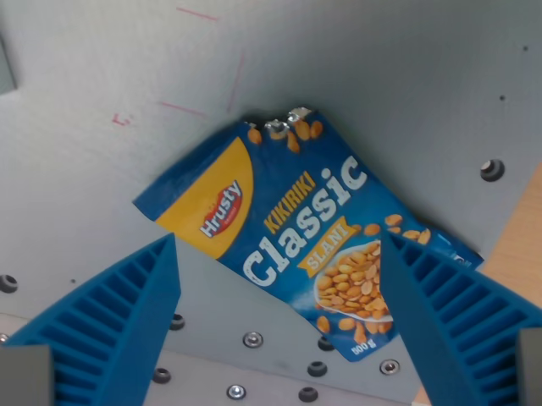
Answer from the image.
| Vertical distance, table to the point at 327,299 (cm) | 2.9 |
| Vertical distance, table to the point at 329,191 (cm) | 3.9 |
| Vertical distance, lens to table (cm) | 36.7 |
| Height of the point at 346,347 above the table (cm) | 2.3 |
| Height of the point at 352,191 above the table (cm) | 4.3 |
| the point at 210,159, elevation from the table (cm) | 3.5 |
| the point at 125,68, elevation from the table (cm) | 0.0 |
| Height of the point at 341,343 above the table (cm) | 2.2 |
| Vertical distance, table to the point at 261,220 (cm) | 3.4 |
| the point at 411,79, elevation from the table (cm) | 0.0 |
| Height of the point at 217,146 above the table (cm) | 3.3 |
